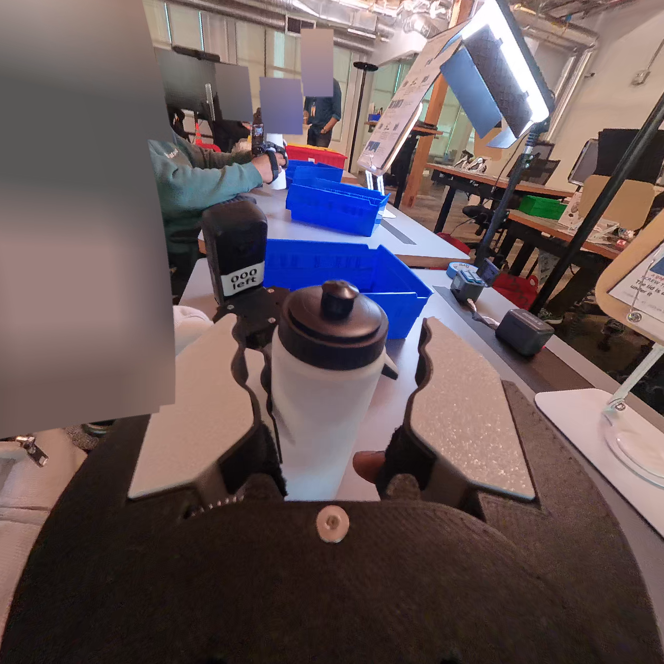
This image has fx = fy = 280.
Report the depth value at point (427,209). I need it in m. ~4.82 metres.
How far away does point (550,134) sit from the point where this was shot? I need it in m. ~4.50 metres.
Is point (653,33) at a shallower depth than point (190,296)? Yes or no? No.
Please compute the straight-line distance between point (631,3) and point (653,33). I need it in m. ~0.57 metres.
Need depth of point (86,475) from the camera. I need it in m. ~0.06 metres.
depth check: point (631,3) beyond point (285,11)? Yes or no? No.
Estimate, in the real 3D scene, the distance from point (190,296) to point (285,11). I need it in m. ~7.20 metres.
